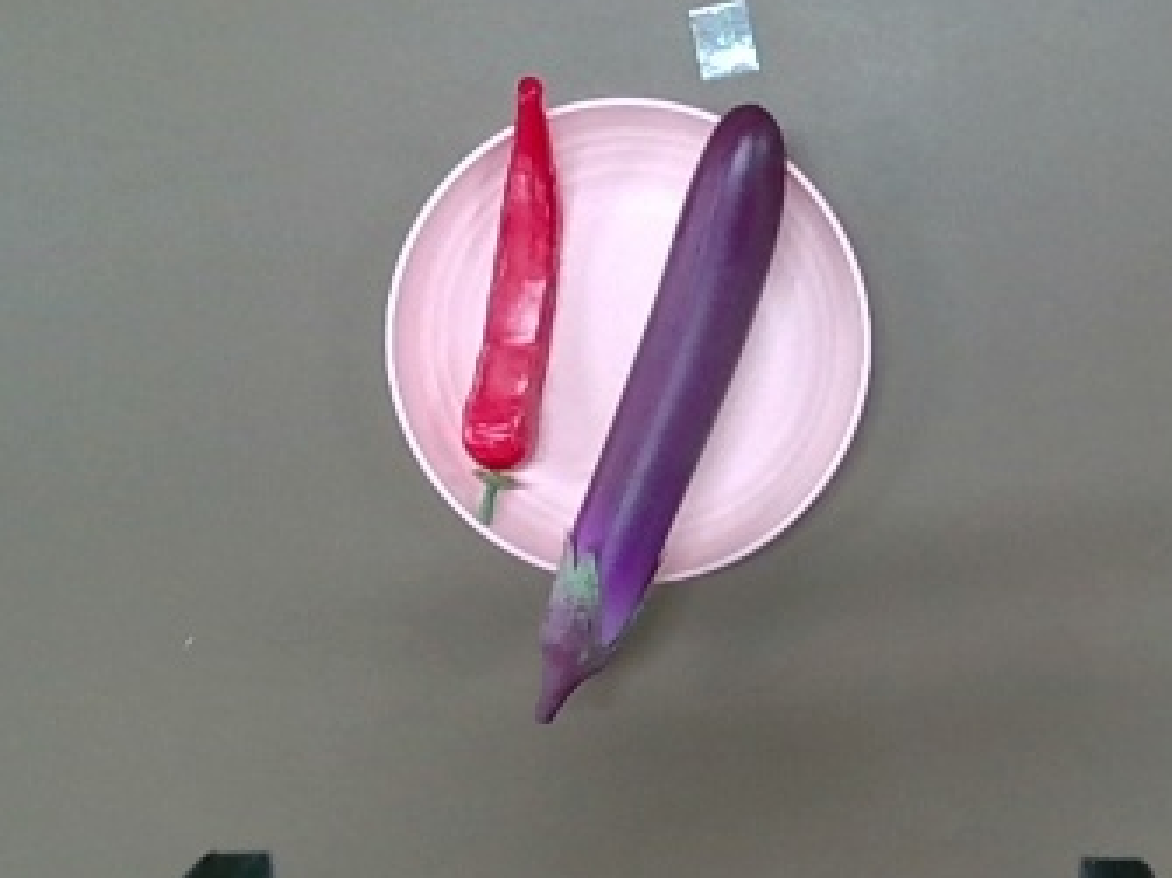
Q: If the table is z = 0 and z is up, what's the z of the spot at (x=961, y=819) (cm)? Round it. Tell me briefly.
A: Its height is 0 centimetres.
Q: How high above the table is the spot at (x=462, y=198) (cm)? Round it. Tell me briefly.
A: It's 2 centimetres up.
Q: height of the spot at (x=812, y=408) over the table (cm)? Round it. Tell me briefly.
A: Its height is 2 centimetres.
